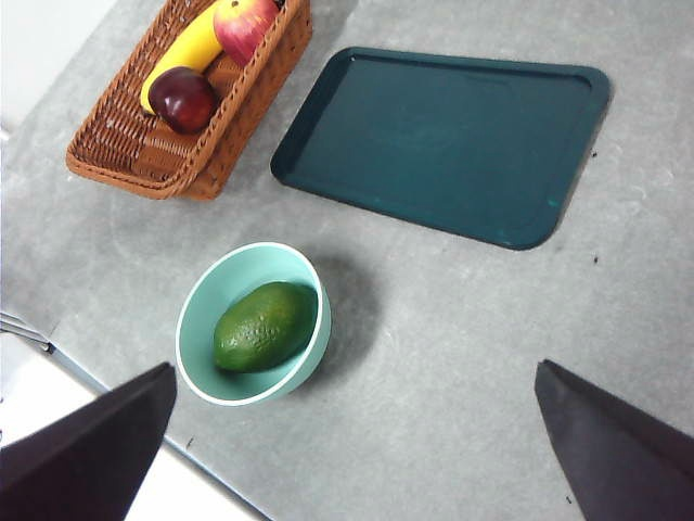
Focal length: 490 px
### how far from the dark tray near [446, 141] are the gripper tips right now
0.322 meters

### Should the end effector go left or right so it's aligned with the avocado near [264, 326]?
left

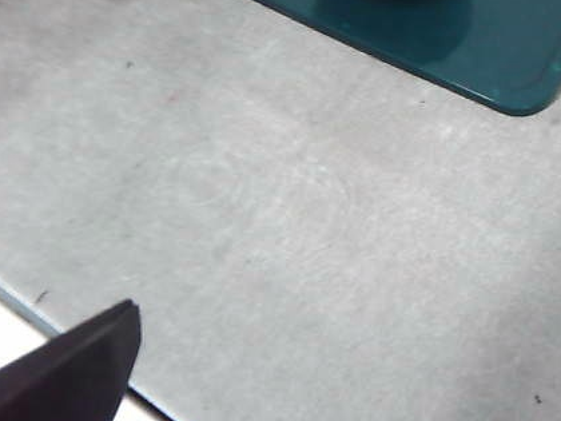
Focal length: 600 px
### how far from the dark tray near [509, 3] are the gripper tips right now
0.321 meters

